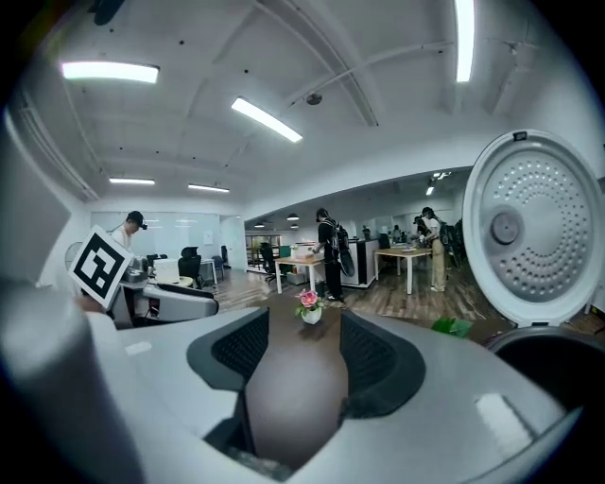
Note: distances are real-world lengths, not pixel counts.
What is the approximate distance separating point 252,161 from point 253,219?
6.996ft

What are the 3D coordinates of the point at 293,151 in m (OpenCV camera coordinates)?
(-0.321, -2.443, 3.461)

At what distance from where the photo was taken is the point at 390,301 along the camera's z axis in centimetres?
202.4

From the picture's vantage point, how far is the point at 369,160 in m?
2.439

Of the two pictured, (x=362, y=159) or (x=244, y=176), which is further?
(x=244, y=176)

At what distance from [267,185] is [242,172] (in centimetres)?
105.1

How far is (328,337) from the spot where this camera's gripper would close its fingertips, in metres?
0.459

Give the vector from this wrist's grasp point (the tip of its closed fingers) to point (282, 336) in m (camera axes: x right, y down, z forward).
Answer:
(-0.082, 0.307, 0.380)

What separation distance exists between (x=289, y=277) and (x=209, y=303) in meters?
3.545

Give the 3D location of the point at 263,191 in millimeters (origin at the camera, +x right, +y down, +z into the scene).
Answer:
(-1421, -1716, 4553)

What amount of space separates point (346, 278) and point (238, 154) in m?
4.237

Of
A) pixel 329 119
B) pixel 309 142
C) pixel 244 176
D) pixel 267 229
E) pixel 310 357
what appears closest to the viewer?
pixel 310 357

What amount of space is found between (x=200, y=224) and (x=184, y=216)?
0.633 meters

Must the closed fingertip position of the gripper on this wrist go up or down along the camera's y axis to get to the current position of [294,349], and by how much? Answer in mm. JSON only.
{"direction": "down", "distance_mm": 302}

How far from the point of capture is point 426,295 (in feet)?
6.202

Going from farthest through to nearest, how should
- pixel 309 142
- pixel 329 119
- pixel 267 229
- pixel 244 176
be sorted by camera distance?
1. pixel 267 229
2. pixel 244 176
3. pixel 309 142
4. pixel 329 119

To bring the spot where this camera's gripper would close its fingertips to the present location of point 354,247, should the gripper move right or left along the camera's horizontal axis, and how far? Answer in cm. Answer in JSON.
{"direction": "right", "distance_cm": 102.2}

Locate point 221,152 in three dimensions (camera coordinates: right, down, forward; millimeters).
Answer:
(-2257, -2419, 3152)

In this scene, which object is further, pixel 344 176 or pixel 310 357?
pixel 344 176

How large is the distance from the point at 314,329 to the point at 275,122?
2332 mm

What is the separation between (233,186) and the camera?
5.095 meters

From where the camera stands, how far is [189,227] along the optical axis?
409.5 cm

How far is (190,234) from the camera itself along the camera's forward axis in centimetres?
411.0

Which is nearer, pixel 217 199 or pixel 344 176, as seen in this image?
pixel 344 176

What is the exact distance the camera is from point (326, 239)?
7.533 ft

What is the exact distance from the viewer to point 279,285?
2866mm

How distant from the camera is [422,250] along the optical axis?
7.324ft
